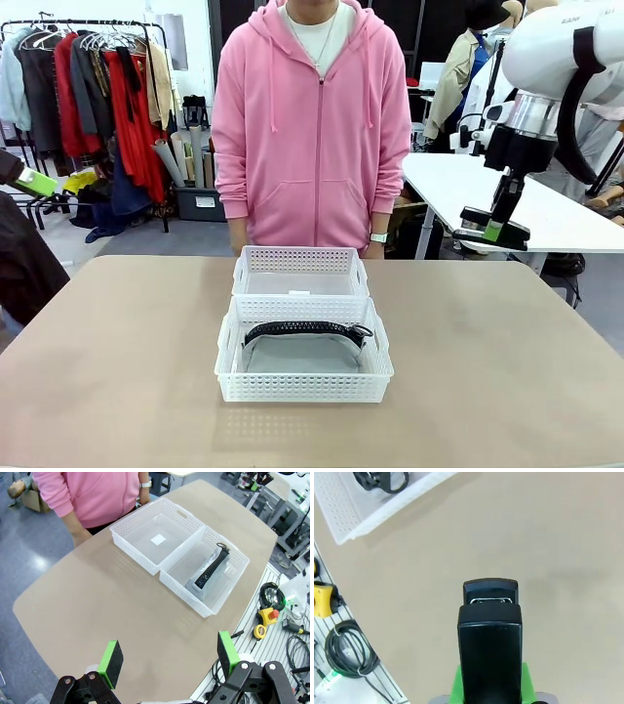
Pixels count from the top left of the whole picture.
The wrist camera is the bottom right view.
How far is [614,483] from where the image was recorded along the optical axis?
0.325m

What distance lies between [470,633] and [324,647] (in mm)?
647

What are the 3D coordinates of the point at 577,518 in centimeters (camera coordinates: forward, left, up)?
(34.8, -15.3, 10.2)

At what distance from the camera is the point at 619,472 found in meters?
0.320

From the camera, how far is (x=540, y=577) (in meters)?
0.376

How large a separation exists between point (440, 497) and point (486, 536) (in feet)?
0.299

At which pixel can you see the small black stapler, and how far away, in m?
(489,667), 0.105 m

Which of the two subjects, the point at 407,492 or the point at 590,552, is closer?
the point at 407,492

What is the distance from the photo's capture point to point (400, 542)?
406 millimetres

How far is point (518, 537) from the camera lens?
1.214 feet

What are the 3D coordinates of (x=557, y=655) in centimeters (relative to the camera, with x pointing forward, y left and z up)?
(39.3, -14.0, -10.6)

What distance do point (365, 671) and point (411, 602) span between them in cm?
28.7

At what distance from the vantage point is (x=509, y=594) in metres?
0.139

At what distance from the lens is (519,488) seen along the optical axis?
35.6cm

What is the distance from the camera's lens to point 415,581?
16.29 inches

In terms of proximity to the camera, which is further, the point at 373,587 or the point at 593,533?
the point at 373,587

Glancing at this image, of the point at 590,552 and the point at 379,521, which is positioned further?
the point at 379,521

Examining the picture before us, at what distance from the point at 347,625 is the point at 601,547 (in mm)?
569
